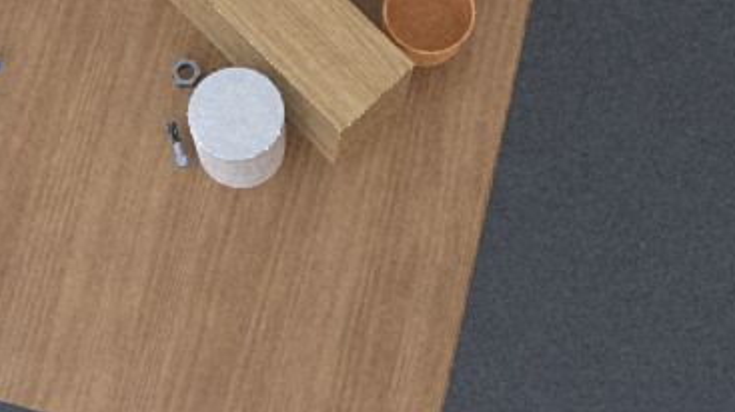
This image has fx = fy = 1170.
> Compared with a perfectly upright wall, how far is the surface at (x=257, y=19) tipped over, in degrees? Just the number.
90
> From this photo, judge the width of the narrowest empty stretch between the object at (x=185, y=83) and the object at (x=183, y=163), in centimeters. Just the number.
2.4
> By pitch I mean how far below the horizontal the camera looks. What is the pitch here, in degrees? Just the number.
78
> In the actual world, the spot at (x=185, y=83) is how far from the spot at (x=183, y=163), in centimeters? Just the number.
5.1
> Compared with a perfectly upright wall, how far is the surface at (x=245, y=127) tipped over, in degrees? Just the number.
90
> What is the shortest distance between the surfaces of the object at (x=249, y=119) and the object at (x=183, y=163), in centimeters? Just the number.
0.5
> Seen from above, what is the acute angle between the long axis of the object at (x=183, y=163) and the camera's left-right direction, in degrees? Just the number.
71
